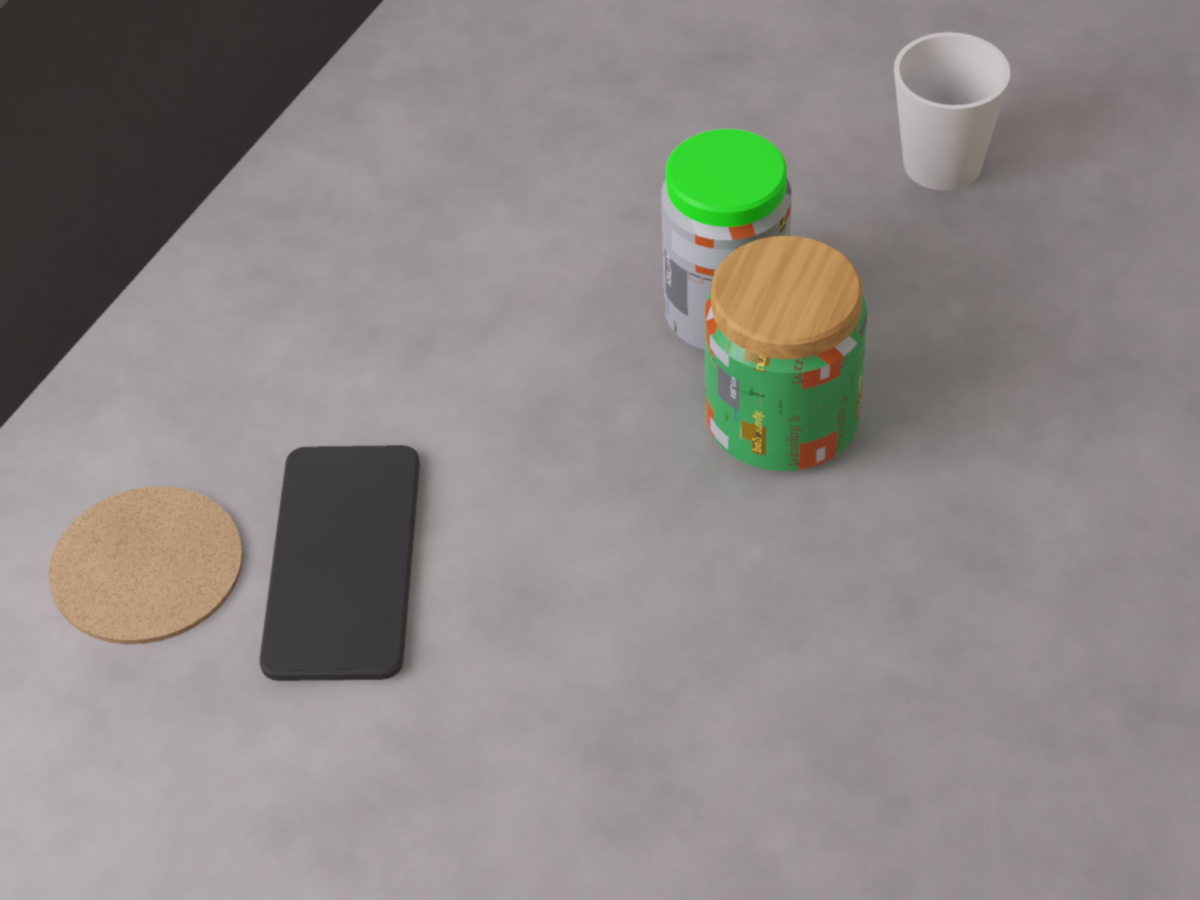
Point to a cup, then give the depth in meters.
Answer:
[941,130], 1.364 meters

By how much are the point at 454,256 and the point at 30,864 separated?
17.85 inches

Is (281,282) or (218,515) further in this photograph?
(281,282)

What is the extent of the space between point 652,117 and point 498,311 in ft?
0.62

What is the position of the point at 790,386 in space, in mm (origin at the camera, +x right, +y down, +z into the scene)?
(100, -33, 1212)

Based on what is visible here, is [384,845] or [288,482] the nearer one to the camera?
[384,845]

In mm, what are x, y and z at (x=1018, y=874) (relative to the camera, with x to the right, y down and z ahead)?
(201, 203, 1107)

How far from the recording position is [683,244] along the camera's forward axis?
1.27 metres

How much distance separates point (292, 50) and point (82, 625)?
1.911ft

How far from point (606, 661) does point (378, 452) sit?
0.19 metres

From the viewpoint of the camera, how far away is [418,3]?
154.5cm

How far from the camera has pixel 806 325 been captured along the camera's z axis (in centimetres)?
119.8

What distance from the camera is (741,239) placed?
4.116 ft

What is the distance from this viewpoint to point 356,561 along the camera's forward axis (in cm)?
123.4

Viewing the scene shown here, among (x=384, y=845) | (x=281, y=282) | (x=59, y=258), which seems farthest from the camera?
(x=59, y=258)

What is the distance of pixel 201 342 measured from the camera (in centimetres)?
135.3

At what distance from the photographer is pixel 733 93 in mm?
1475

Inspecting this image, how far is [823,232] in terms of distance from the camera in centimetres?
139.1
